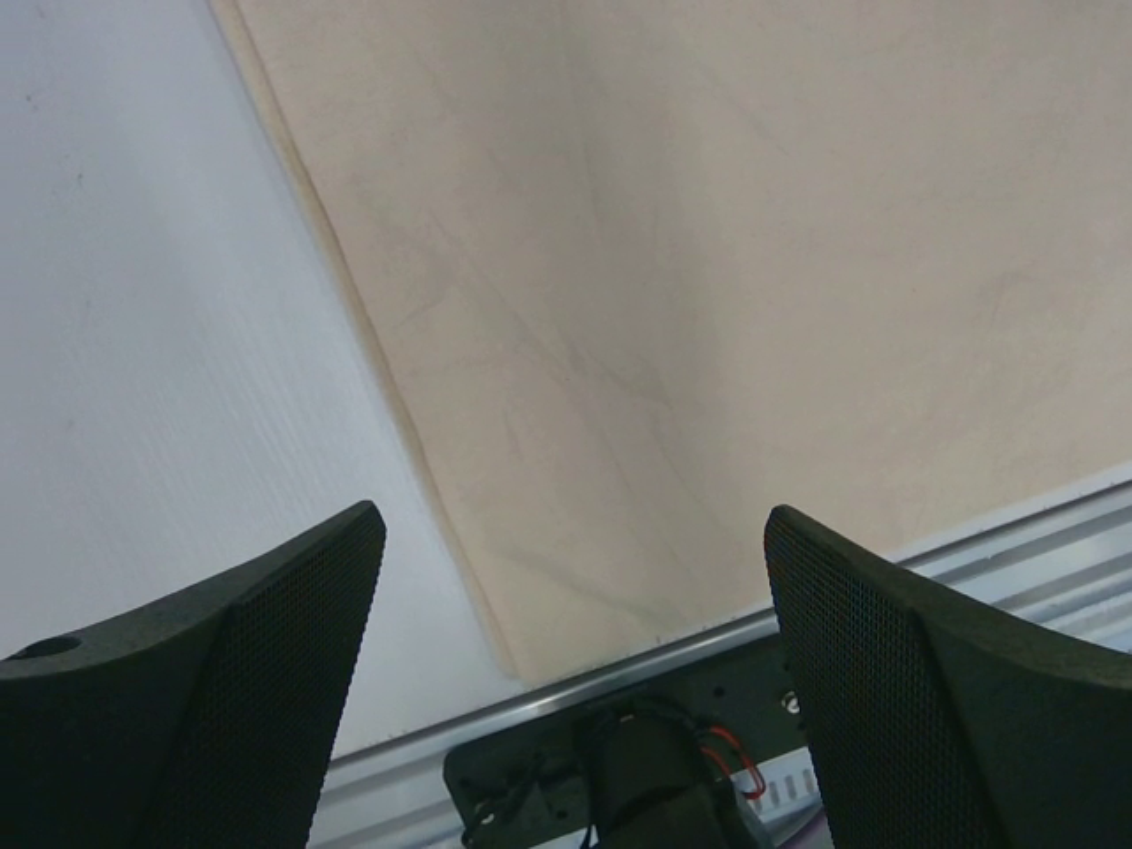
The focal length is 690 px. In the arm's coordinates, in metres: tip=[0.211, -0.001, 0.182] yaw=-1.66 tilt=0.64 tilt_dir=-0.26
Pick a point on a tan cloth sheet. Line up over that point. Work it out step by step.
Tan cloth sheet: at (690, 266)
Where the gripper would land: (530, 389)
Error right in the picture ≈ 0.073 m
Error up in the picture ≈ 0.054 m
Picture right, in the arm's axes = (cos(yaw), sin(yaw)) = (cos(-1.66), sin(-1.66)) = (-0.089, -0.996)
Picture up, in the arm's axes = (-sin(yaw), cos(yaw)) = (0.996, -0.089)
Move = error right * picture right + error up * picture up = 0.073 * (-0.089, -0.996) + 0.054 * (0.996, -0.089) = (0.047, -0.078) m
New position = tip + move = (0.211, -0.001) + (0.047, -0.078) = (0.258, -0.079) m
Distance to move = sqrt(0.047^2 + (-0.078)^2) = 0.091 m
Already lined up (within 0.02 m)? 0.091 >= 0.02, so no
